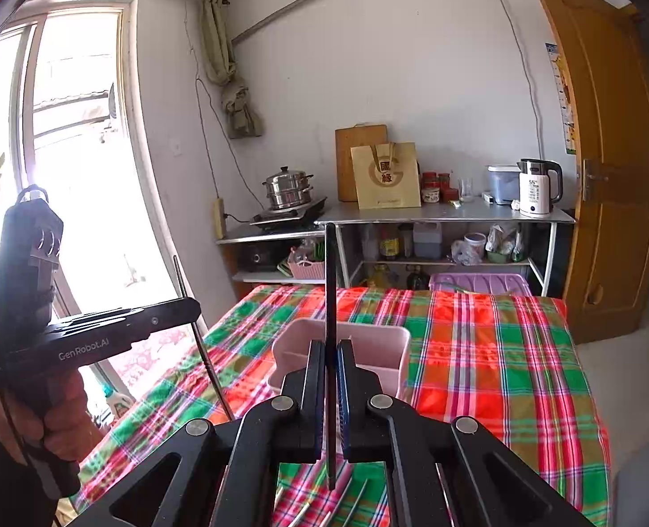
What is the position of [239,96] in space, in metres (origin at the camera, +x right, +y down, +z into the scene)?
(-0.547, -1.088, 1.481)

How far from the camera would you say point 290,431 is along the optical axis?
0.068 m

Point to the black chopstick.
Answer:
[330,284]

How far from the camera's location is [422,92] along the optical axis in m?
1.231

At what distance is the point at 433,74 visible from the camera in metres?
1.155

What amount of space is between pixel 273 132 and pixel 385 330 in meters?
1.683

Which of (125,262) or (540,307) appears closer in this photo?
(540,307)

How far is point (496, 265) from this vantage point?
128.6cm

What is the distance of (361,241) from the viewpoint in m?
1.566

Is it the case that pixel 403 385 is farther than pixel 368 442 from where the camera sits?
Yes

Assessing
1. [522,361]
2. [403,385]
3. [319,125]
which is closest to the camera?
[403,385]

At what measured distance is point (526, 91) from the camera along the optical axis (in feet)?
3.153

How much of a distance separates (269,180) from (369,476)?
142.9 cm

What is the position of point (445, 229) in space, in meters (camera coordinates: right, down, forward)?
(0.678, -0.196, 1.433)

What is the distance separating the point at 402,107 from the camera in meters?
1.310

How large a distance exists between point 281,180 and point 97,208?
1.704 m

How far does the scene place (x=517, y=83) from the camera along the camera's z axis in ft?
3.175

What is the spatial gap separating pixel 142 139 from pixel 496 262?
1.968 metres
